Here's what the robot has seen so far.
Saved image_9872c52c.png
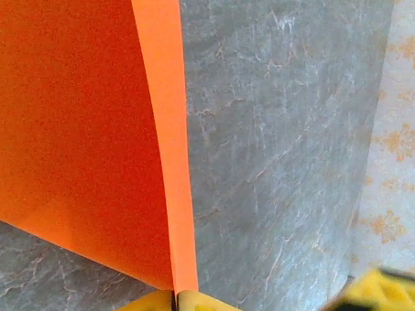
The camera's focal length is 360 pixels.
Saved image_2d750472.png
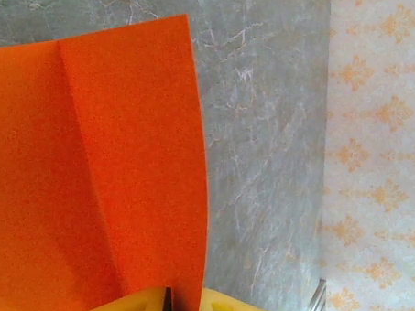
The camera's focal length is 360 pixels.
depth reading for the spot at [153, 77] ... 0.08 m
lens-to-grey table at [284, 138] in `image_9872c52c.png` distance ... 0.27 m
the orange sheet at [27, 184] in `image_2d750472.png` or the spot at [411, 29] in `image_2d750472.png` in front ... the orange sheet at [27, 184] in `image_2d750472.png`
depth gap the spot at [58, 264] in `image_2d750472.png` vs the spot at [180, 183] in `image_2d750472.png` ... 0.05 m
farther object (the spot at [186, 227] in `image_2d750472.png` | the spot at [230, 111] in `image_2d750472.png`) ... the spot at [230, 111] in `image_2d750472.png`
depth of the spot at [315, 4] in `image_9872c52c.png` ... 0.28 m
